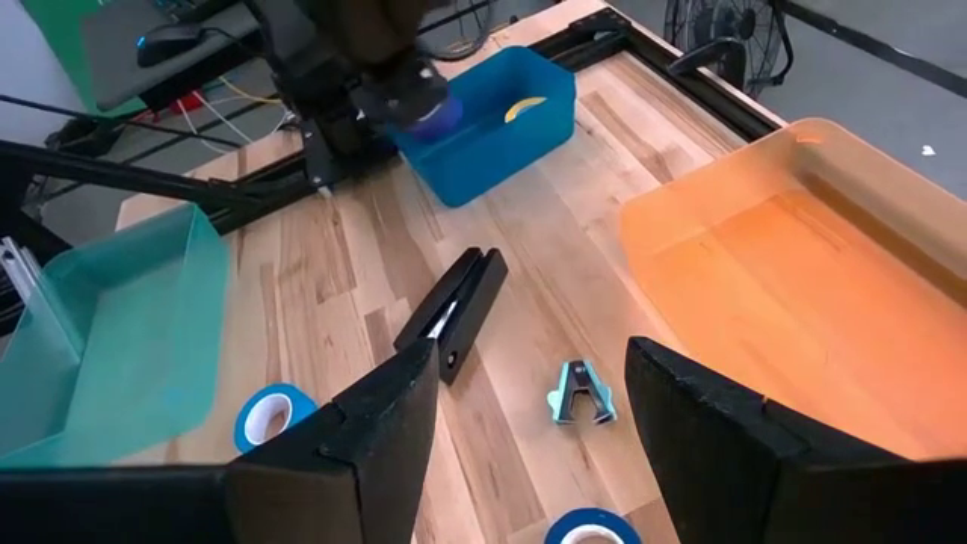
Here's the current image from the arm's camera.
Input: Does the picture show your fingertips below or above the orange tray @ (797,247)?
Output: below
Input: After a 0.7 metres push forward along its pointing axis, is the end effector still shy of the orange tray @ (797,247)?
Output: no
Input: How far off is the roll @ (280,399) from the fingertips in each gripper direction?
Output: 0.19 metres left / 0.18 metres down / 0.24 metres forward
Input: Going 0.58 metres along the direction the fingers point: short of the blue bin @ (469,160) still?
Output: no
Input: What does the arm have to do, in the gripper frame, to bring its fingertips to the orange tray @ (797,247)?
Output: 0.23 metres right / 0.06 metres down / 0.28 metres forward
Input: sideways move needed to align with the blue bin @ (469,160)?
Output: 0.04 metres left
